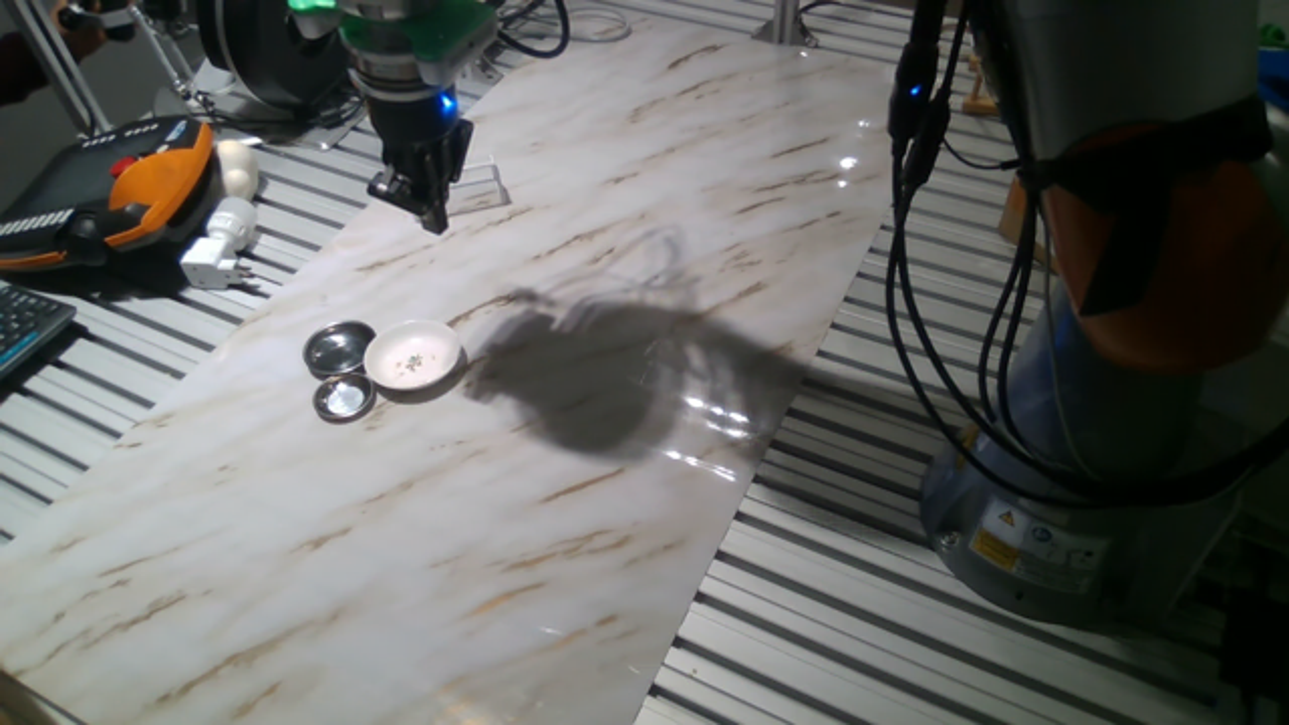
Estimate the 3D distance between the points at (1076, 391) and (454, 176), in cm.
56.5
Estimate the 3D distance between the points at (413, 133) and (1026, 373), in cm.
52.1
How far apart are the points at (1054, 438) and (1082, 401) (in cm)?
3.2
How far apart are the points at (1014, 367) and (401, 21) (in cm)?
53.0
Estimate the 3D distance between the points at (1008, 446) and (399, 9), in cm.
55.6
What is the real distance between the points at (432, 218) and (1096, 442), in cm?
59.6
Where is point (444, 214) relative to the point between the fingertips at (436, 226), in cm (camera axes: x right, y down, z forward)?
1.1, -0.9, -1.4
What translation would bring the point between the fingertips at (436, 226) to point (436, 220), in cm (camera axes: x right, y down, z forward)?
0.5, -0.2, -2.4
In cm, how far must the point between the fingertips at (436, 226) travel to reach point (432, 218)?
2.5
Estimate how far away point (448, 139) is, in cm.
82.2
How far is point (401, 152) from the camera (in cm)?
78.4
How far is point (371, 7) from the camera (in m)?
0.667
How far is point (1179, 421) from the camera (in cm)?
65.2
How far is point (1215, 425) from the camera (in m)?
0.667
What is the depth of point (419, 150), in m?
0.804
